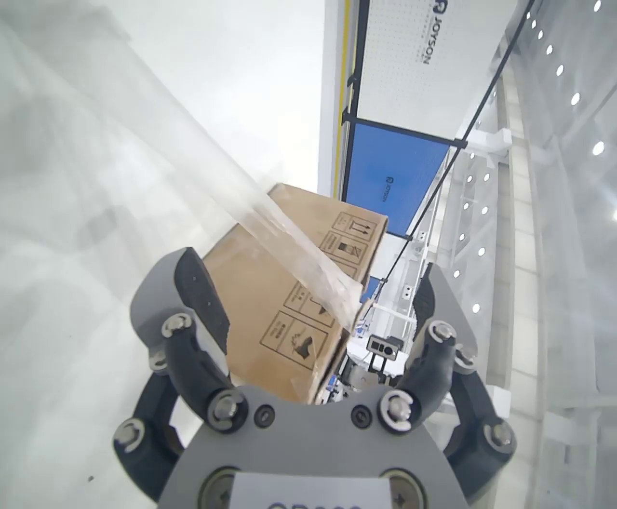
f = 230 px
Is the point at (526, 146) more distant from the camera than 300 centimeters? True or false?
true
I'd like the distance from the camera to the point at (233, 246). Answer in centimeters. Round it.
~25 centimeters
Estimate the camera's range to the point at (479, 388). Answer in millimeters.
~72 millimeters
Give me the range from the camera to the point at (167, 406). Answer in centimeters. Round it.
~7 centimeters
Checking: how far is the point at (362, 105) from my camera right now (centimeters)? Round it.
~205 centimeters
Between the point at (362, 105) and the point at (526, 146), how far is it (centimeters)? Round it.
~633 centimeters
